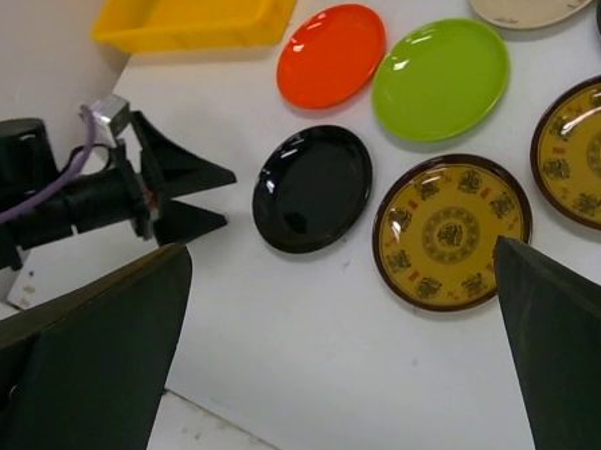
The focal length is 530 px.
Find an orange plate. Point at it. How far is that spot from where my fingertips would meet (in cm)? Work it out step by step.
Where the fingertips would meet: pixel (341, 252), depth ≈ 14.9 cm
Orange plate: pixel (332, 55), depth ≈ 65.7 cm
Forward = object depth − fingertip depth = 65.7 − 14.9 = 50.8 cm
Right of the fingertips ≈ -2.9 cm
Down from the fingertips ≈ -17.8 cm
Distance = √(forward² + right² + down²) = √(50.8² + (-2.9)² + (-17.8)²) = 53.9 cm
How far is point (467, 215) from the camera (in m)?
0.494
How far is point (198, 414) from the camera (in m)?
0.543
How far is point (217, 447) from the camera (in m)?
0.517
